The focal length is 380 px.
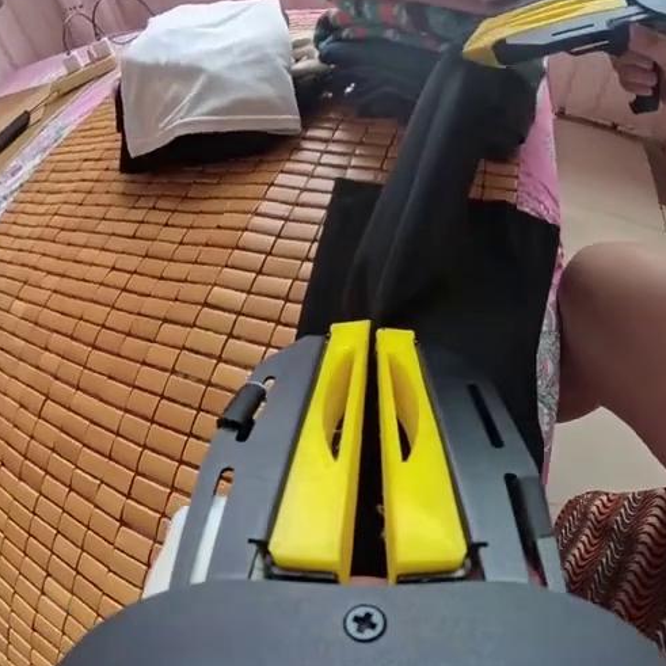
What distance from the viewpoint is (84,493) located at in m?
0.32

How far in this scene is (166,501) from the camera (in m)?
0.30

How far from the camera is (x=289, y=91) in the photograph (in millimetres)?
435

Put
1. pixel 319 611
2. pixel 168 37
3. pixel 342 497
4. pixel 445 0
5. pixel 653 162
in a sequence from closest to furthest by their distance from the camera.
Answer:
1. pixel 319 611
2. pixel 342 497
3. pixel 445 0
4. pixel 168 37
5. pixel 653 162

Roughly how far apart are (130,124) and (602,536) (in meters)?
0.90

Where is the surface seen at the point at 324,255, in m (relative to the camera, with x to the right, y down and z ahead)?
(-0.009, -0.075, 0.368)

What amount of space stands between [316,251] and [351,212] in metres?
0.06

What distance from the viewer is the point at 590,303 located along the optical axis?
301 mm

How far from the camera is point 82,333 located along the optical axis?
1.287 feet

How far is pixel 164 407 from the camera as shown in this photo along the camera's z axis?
1.094ft

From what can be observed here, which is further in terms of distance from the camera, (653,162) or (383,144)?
(653,162)

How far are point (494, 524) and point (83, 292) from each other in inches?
19.69

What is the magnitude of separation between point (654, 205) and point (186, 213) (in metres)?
1.40

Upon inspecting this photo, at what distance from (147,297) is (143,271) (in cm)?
3.9

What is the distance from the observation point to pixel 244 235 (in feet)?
1.33

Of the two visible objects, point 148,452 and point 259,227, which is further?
point 259,227

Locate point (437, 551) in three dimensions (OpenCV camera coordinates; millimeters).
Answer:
(18, 39, 60)

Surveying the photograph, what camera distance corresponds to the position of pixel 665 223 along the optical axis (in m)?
0.92

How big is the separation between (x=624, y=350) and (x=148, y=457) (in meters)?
0.43

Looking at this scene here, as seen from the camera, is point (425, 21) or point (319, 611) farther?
point (425, 21)

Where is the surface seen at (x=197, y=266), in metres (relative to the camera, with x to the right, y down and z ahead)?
(-0.148, -0.071, 0.400)

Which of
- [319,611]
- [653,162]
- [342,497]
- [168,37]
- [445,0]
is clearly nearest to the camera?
[319,611]

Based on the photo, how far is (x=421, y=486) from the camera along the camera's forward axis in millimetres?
71
